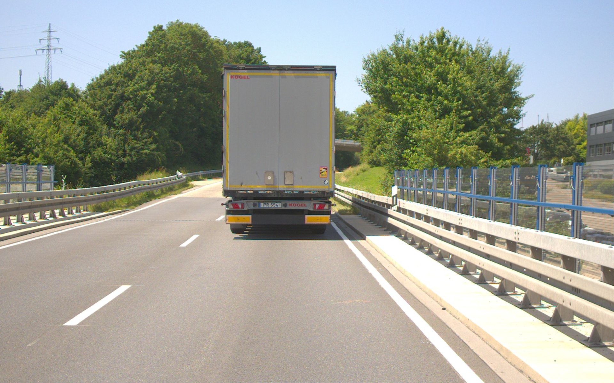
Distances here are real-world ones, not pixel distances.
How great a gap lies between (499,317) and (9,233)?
1587cm

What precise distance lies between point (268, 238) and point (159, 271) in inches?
325

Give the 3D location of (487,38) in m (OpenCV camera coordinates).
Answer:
(9.70, -7.88, 58.13)

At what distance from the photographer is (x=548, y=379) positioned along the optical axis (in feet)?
25.4

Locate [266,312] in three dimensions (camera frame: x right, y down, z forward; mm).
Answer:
(-420, 1358, 11933)

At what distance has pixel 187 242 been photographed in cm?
2346

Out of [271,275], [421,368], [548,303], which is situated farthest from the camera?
[271,275]

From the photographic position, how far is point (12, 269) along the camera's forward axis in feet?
55.5

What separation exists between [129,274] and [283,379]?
8.52 metres

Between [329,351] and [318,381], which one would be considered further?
[329,351]

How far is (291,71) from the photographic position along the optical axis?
2427 centimetres

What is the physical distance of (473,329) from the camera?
10785 millimetres

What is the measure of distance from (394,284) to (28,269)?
583cm

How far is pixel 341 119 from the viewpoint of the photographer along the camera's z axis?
24282mm

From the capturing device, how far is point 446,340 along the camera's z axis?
9.98 m

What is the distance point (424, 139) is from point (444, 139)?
160 inches

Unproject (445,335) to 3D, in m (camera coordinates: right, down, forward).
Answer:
(1.32, 1.38, 10.29)

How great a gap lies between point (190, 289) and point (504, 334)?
5.58 meters

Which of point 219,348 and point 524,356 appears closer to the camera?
point 524,356

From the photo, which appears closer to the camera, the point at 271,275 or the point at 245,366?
the point at 245,366

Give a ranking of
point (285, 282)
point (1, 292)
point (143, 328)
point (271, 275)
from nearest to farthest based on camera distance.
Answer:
1. point (143, 328)
2. point (1, 292)
3. point (285, 282)
4. point (271, 275)

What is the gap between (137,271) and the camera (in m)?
16.8

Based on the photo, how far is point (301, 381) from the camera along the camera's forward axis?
26.1 ft
